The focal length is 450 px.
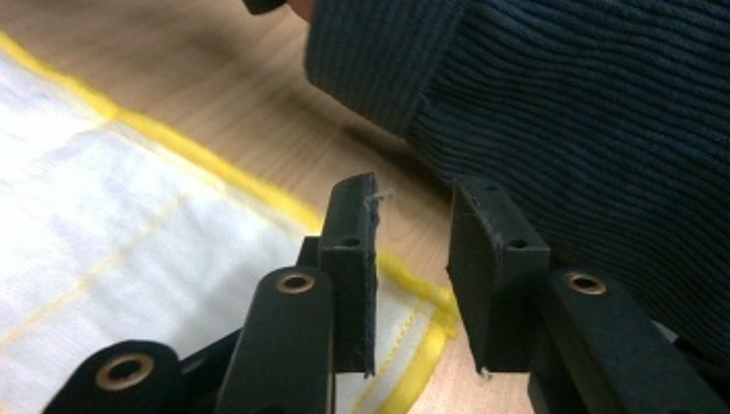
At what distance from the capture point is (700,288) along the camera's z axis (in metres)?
0.149

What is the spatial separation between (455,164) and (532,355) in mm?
105

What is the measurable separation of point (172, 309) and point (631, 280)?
161 mm

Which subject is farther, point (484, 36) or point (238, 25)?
point (238, 25)

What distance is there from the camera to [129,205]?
0.514 feet

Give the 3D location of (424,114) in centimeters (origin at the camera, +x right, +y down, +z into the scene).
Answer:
(2.2, -3.4, 16.5)

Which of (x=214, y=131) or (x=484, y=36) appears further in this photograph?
(x=214, y=131)

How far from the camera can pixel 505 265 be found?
0.247 feet

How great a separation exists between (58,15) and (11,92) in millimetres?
54

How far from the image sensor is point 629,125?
141 mm

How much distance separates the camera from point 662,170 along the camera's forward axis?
0.141 meters

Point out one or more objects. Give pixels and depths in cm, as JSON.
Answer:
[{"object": "cloth", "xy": [89, 220], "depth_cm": 14.9}]

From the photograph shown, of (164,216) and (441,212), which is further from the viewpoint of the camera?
(441,212)

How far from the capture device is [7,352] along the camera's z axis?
120 millimetres

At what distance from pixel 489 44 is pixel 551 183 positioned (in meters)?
0.054

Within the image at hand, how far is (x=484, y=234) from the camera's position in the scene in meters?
0.082

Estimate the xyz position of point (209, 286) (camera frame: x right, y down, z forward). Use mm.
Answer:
(-51, 26, 149)

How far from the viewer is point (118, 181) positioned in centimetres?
16.1
